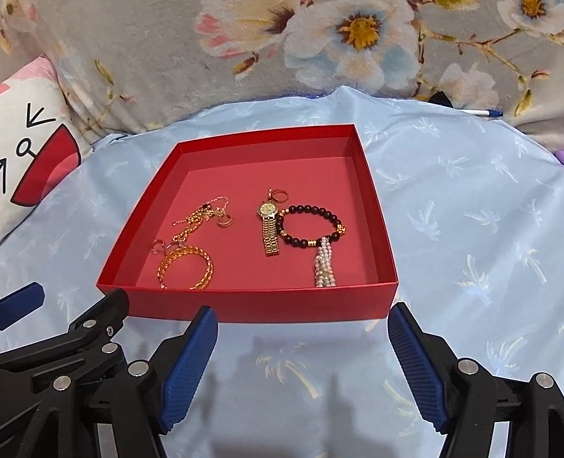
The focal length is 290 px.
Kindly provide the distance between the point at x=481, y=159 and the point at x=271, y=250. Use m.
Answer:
~0.307 meters.
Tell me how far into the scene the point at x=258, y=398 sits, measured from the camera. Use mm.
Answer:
~177 millimeters.
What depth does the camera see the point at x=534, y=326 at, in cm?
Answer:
~16.9 centimeters.
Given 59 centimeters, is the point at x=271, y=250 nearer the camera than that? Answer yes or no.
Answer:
Yes.
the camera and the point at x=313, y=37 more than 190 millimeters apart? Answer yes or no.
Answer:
Yes.
